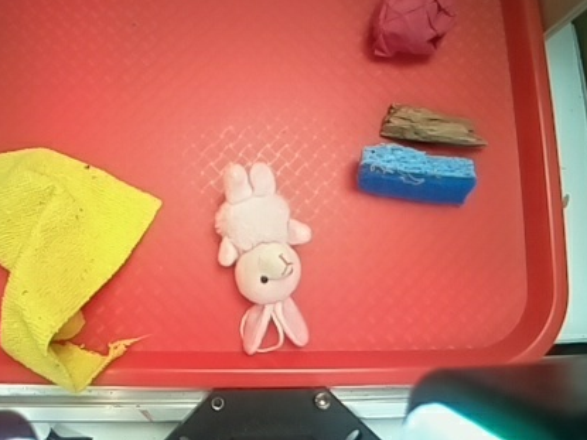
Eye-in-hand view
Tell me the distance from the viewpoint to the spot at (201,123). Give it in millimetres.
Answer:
approximately 291 mm
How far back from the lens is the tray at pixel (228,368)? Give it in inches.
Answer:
approximately 10.2 in
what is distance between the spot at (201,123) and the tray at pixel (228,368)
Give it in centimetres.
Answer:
approximately 15.0 cm
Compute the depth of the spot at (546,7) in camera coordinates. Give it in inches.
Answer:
approximately 12.7 in
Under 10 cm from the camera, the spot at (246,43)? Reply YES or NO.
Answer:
NO
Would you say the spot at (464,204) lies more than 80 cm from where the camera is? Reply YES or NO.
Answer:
NO
